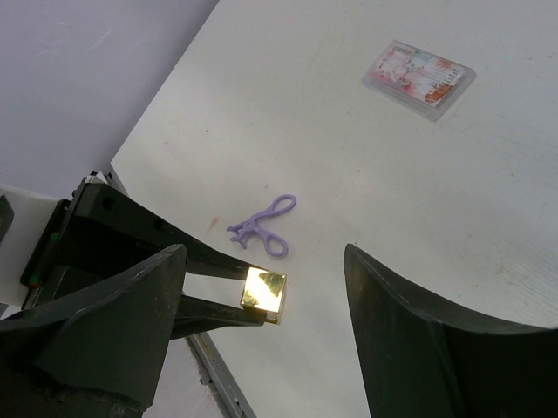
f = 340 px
Between the surface at (97, 51) and the surface at (486, 116), the lens is nearest to the surface at (486, 116).
Straight-line distance, the surface at (162, 380) to the surface at (431, 164): 0.455 meters.
The camera is separated from the surface at (181, 359) by 0.476 meters.
In the depth comparison of the surface at (431, 164) and the surface at (316, 54), the closer one is the surface at (431, 164).
From the camera's viewpoint, the farther of the surface at (162, 380) and the surface at (121, 137) is the surface at (121, 137).
The segment joining the surface at (316, 54) and the surface at (97, 51) has a length of 0.472 meters.
